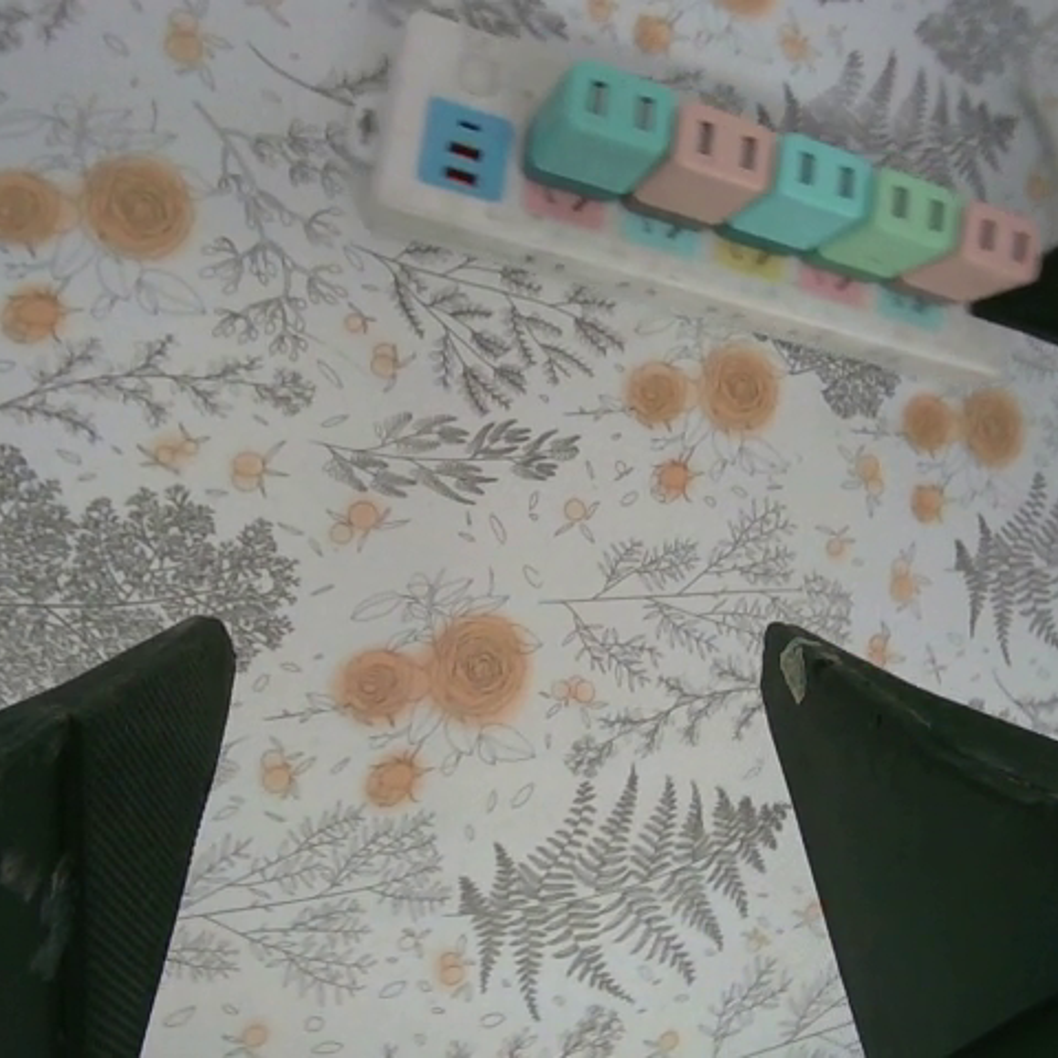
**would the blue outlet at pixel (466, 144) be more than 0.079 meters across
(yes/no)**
No

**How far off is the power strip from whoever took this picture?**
About 0.334 meters

